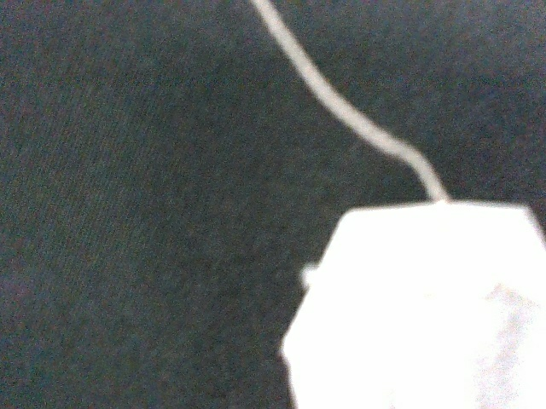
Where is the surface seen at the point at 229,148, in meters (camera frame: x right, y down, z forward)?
(-0.006, -0.007, 0.068)

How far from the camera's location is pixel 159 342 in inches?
2.67

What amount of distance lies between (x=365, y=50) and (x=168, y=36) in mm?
26

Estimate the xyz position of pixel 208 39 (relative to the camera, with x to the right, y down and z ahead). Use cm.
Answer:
(-0.9, -2.2, 6.8)

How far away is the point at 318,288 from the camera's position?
0.06 metres

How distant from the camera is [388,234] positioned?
0.06 meters

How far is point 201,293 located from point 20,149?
3.0cm

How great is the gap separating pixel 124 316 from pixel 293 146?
0.103 ft

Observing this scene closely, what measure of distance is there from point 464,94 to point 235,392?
49 mm

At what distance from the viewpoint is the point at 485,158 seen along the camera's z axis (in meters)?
0.07

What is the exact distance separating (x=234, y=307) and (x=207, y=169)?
0.060 ft

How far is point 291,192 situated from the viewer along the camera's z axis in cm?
6.8

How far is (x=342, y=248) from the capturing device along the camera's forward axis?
6.4 centimetres

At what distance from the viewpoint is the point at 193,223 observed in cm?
6.8

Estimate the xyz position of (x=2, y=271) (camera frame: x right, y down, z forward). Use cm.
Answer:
(-3.6, 0.9, 6.9)

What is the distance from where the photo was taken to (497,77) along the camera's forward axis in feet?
0.22

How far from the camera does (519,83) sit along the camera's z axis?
2.66 inches
